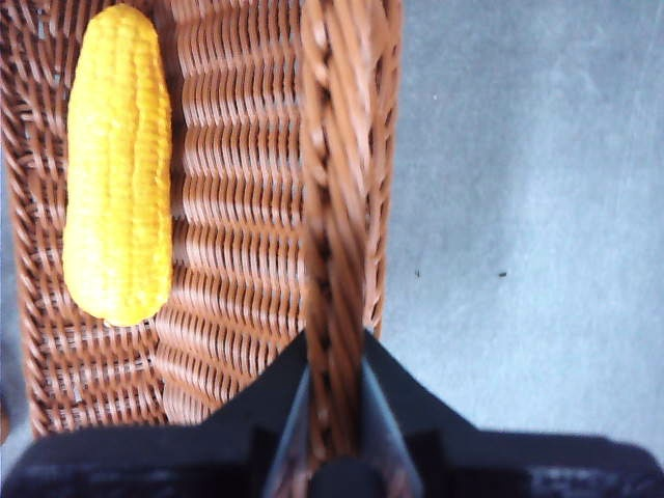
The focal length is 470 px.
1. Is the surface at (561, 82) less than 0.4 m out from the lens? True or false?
True
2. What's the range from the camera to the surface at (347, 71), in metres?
About 0.096 m from the camera.
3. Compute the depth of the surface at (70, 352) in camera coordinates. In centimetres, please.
Close to 24.0 cm.
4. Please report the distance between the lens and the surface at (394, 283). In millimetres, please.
About 317 mm from the camera.
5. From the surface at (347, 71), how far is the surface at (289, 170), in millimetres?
Close to 88 mm.
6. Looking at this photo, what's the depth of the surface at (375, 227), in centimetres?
Its depth is about 13.0 cm.
